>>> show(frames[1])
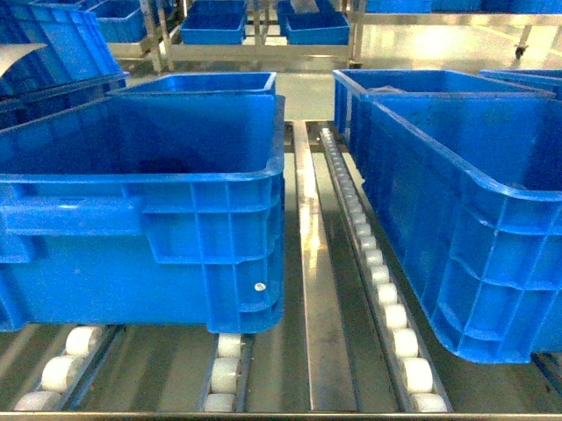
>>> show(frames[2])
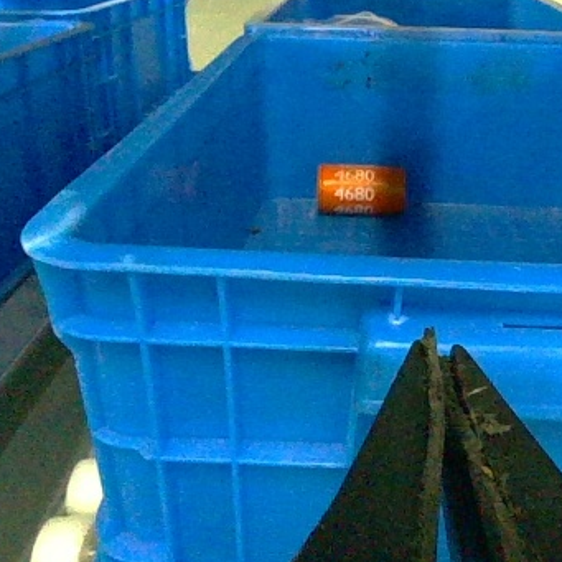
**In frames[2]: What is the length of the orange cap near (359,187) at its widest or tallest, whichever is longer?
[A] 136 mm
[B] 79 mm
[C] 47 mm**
B

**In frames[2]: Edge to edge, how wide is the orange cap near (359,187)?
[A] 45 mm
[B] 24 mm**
A

